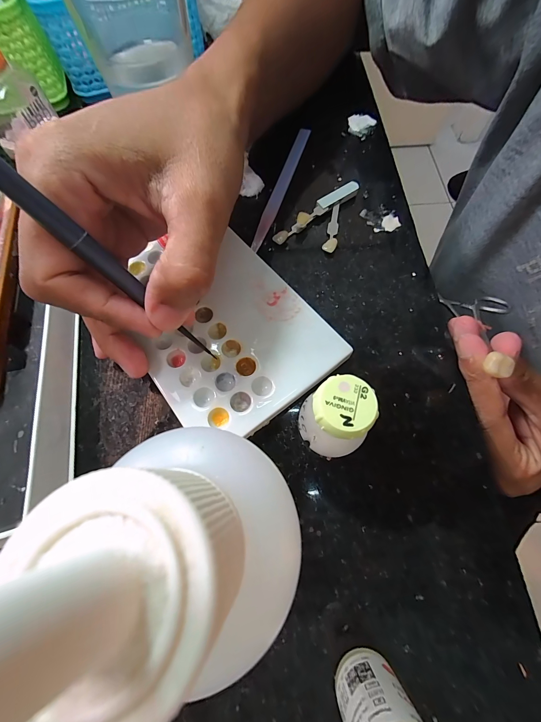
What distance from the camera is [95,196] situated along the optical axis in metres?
0.106

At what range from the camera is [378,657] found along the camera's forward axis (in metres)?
0.109

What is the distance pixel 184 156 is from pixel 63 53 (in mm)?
262

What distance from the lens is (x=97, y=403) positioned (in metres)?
0.159

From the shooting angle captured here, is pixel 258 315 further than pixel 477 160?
No

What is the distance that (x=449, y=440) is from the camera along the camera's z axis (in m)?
0.144

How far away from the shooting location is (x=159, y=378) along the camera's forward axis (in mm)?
151

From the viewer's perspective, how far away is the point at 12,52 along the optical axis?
0.760 ft

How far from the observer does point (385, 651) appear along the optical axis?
11.4cm

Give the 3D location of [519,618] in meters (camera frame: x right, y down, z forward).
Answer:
(0.101, 0.105, 0.118)

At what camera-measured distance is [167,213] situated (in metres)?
0.111

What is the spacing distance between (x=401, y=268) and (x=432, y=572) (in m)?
0.165

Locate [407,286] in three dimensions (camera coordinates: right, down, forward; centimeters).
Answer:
(8.6, -4.7, 18.2)

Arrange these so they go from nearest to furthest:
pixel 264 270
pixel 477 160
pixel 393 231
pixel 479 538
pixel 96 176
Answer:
pixel 96 176 → pixel 479 538 → pixel 264 270 → pixel 393 231 → pixel 477 160

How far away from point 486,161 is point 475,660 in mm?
351

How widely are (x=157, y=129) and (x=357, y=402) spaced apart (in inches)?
5.03

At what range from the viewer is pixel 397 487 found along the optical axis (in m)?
0.138

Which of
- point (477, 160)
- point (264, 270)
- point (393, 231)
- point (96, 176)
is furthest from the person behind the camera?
point (477, 160)

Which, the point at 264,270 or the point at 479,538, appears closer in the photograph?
the point at 479,538

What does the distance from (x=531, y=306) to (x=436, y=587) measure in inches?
8.82

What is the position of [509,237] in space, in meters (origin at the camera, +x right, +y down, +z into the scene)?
(0.192, -0.099, 0.233)

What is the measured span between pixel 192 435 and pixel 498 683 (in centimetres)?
15.3
